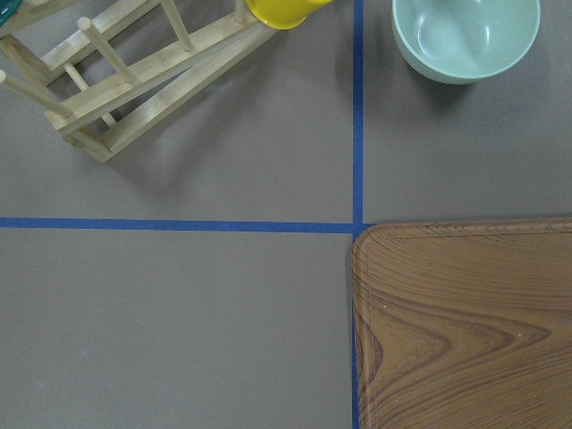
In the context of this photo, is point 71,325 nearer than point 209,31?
No

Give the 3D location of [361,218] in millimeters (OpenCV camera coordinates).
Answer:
(75, 2, 414)

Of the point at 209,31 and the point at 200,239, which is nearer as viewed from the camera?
the point at 209,31

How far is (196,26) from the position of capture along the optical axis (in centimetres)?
43.6

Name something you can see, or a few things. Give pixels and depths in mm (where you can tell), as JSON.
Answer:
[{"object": "yellow cup", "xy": [281, 12]}, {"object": "wooden rack", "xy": [85, 139], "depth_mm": 356}]

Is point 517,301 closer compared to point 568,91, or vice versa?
point 517,301

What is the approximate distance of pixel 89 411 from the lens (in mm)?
395

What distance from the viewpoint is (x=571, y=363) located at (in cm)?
39.1

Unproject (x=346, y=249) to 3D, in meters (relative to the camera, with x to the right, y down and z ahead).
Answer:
(0.059, 0.032, 0.410)

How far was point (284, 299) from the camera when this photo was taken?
0.41m

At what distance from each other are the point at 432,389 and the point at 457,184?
199 mm

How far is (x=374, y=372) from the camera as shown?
38.8cm

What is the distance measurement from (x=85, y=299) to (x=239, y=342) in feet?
0.51

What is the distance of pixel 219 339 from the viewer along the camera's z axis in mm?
402

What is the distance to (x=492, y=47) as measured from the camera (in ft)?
1.34

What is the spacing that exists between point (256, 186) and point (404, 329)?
0.649 feet

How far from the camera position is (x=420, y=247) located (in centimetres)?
40.0

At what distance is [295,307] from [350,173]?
5.64 inches
